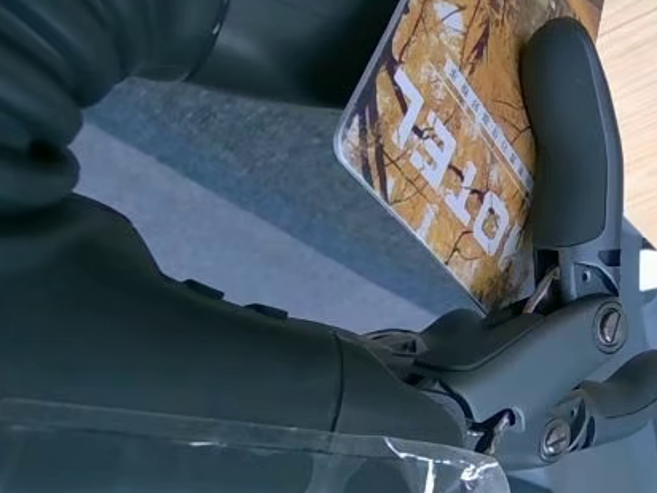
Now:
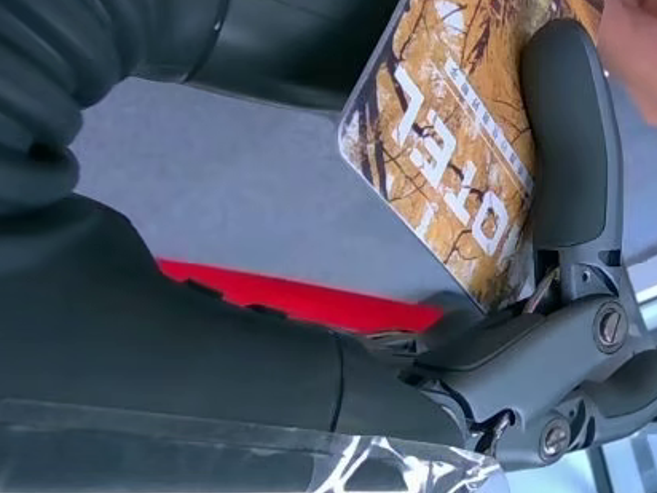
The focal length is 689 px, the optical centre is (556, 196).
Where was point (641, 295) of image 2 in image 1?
out of view
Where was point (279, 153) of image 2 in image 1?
[340, 321]
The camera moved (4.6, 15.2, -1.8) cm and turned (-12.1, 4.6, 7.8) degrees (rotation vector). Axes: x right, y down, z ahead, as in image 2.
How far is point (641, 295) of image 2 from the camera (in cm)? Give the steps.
Match in image 1: out of view, so can't triangulate
Estimated depth ≈ 388.6 cm
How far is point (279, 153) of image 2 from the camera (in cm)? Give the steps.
Match in image 1: (340, 321)
Lens distortion: small
With the camera's turn undone = (340, 321) rotated by (12.1, -4.6, -7.8) degrees = (292, 208)
Disparity in y = 208 - 153 = 55 px
Pixels from centre = 208 - 196 = 12 px
Depth = (focal length × move down - pixels from centre × move ahead) / disparity = (689 × 15.2 - 12 × (-1.8)) / 55 = (10472.8 - (-21.6)) / 55 = 10494.4 / 55 = 190.8 cm
